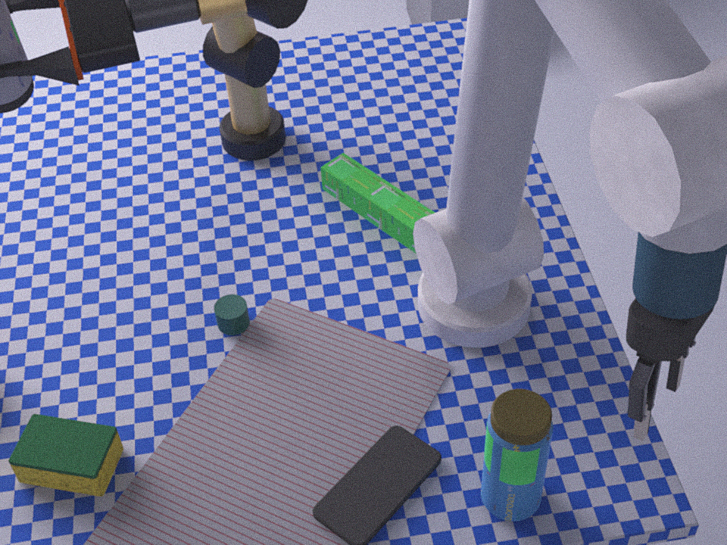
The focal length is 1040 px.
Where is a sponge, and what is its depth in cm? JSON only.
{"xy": [67, 455], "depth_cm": 107.8}
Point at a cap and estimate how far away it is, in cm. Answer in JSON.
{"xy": [232, 314], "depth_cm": 121.5}
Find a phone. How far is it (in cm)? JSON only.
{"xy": [376, 486], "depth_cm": 107.5}
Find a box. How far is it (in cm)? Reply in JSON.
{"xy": [373, 198], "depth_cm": 133.0}
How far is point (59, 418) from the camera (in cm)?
111.0
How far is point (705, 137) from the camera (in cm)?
67.7
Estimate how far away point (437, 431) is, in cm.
113.2
